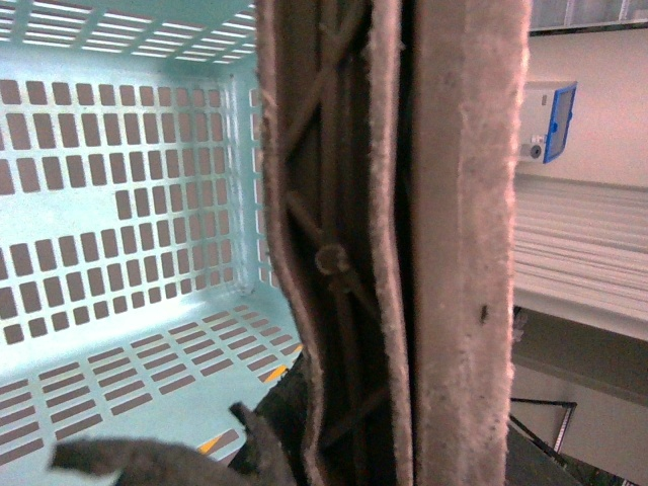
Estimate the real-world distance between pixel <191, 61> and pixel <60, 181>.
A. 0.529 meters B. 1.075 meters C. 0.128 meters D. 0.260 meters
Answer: C. 0.128 meters
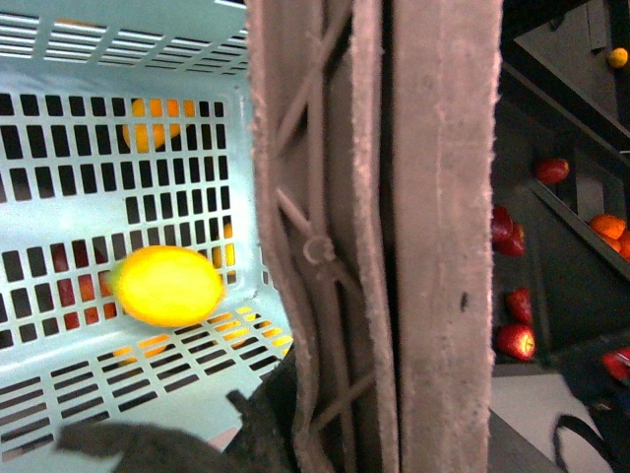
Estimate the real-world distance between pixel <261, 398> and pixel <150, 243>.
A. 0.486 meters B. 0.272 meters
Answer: B. 0.272 meters
